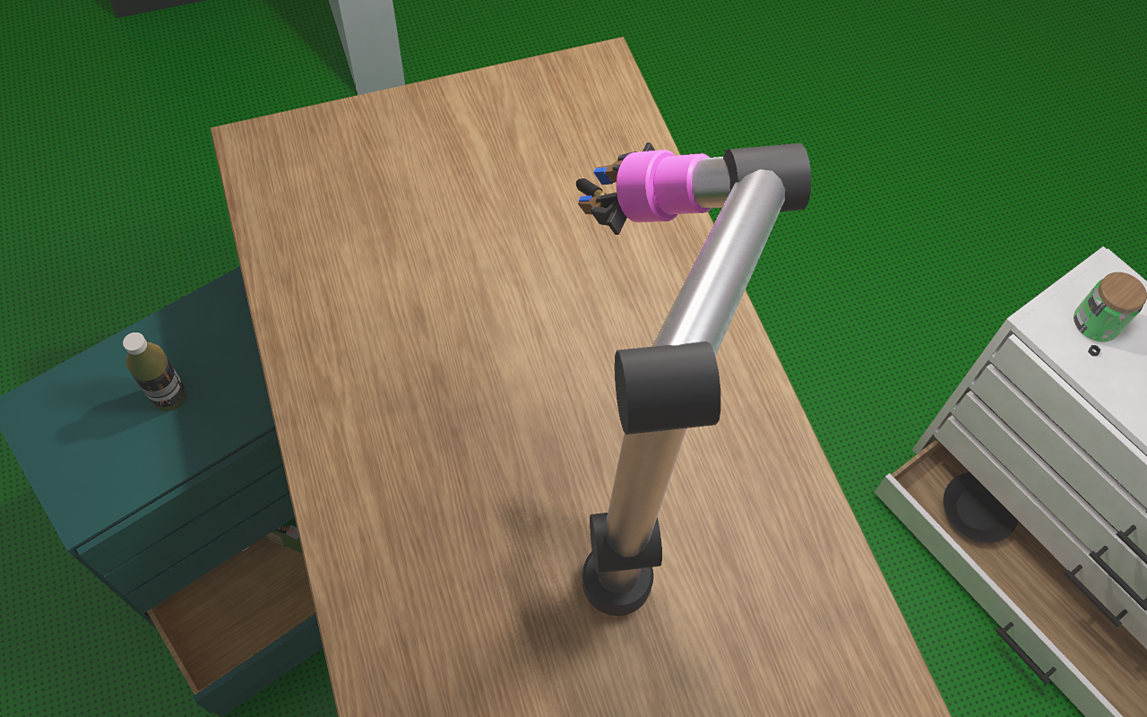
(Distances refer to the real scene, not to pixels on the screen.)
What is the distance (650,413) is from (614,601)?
54.5cm

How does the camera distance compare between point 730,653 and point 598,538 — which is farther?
point 730,653

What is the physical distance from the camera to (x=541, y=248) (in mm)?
1598

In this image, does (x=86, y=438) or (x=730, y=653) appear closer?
(x=730, y=653)

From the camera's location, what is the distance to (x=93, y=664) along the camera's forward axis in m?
2.017

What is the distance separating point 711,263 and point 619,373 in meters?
0.151

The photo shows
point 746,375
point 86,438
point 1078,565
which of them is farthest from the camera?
point 1078,565

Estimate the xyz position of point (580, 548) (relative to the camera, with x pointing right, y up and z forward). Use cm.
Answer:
(0.9, -24.2, 137.2)

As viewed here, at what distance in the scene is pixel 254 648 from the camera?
6.325 ft

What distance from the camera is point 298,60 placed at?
9.110 ft

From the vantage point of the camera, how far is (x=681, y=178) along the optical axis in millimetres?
1097

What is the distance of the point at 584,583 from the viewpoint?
1317 mm

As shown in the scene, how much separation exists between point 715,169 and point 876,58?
77.58 inches

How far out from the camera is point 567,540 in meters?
1.376

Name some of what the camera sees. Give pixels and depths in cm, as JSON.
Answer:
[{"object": "plug", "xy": [589, 188], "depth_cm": 120.0}]

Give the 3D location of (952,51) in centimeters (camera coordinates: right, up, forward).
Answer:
(100.6, 81.4, 285.9)

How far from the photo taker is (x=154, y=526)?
166.3 centimetres

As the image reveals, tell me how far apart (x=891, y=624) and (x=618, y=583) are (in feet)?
1.153
